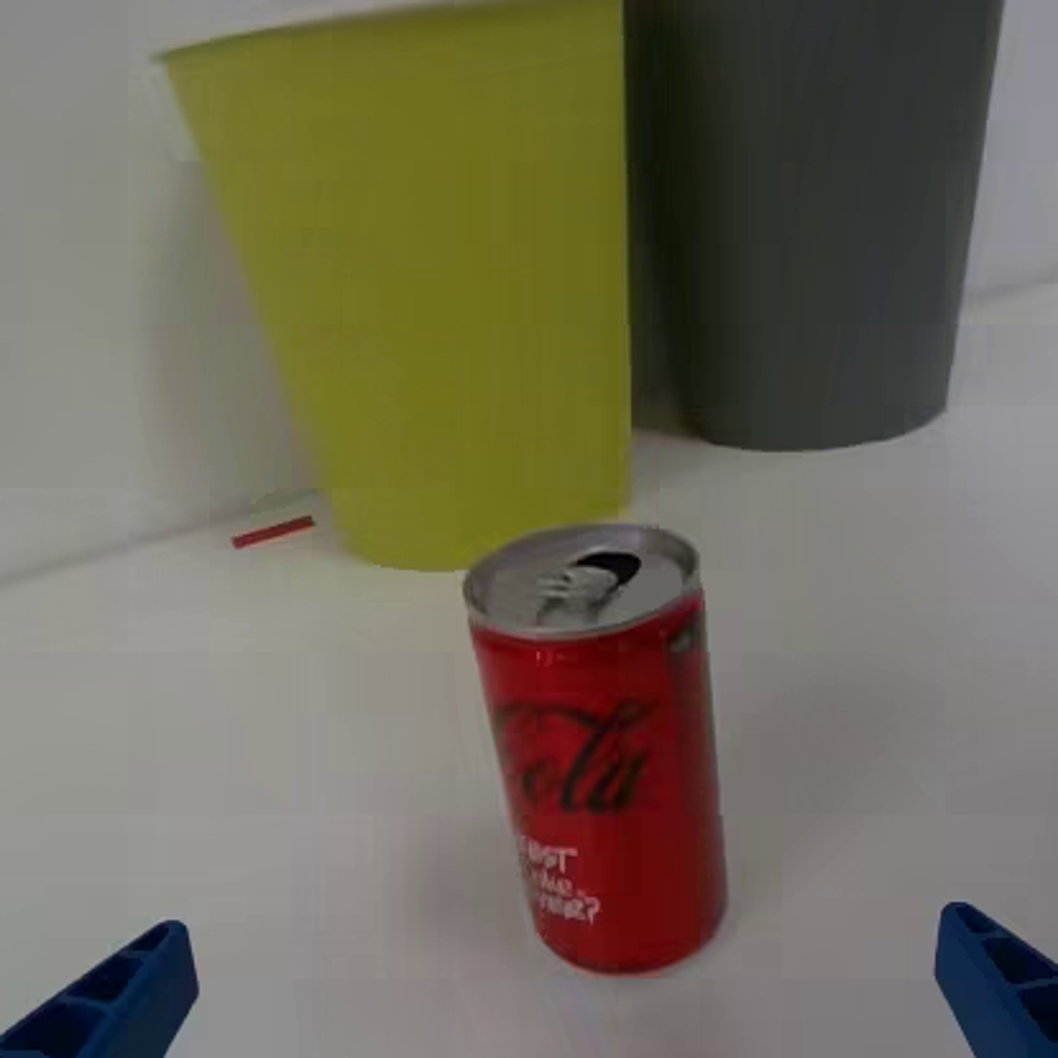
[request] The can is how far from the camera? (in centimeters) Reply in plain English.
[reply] That's 21.5 cm.
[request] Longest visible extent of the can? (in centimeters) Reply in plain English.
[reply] close to 11.1 cm
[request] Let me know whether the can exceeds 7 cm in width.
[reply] Nope
